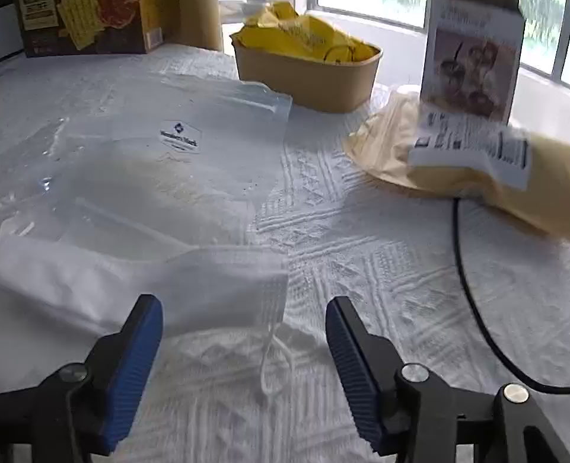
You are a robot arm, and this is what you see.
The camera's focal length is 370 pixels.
Does the brown paper bowl at <308, 76> lie beyond 20 cm of the camera?
=> yes
Point <550, 203> is how far from the camera? No need to be exact. Tell me briefly.
=> About 21 cm.
Give me the range from the camera to point <388, 117>. No need to be exact. Answer in a sentence.
=> It's 29 cm away.
Please tell me the depth of the yellow mailer at <474, 165> as seen from the camera. No need to be exact. Tell me briefly.
=> Roughly 23 cm from the viewpoint.
Can you tell how much farther the camera is from the small white box at <474, 64> than from the white face mask at <130, 284>? No need to be exact. Tell me briefly.
=> Looks like 10 cm.
Q: distance between the white face mask at <130, 284> and point <245, 226>? No need to be exact. Answer in a sentence.
=> They're about 9 cm apart.
